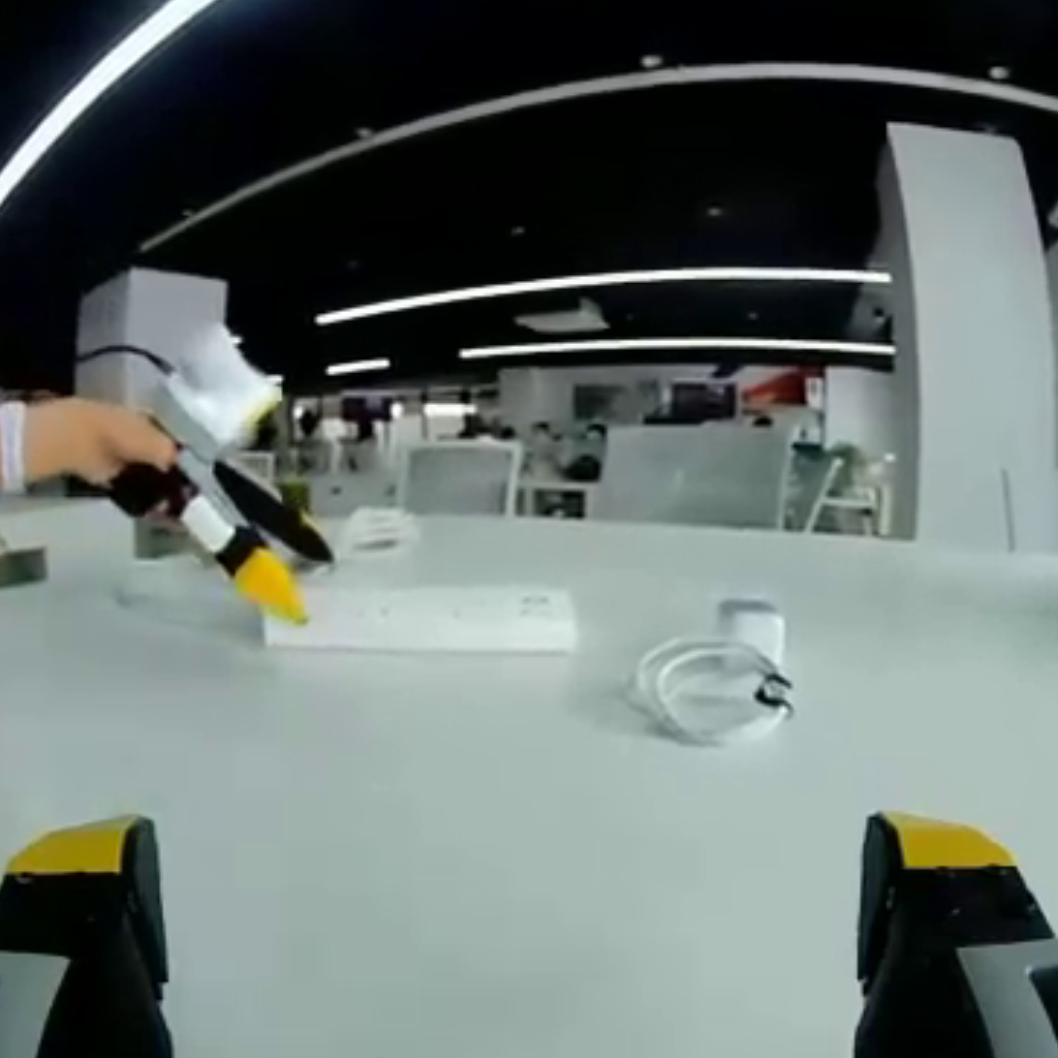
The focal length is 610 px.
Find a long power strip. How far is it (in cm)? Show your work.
Location: (350, 620)
Edges: (265, 620), (574, 620)
Apparent size = 574 - 265 = 309 px
True size ≈ 20.1 cm
Distance = focal length * true size / apparent size = 610 * 20.1 / 309 = 39.7 cm
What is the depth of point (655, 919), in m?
0.149
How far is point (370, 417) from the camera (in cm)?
497.4
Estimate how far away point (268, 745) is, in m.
0.253
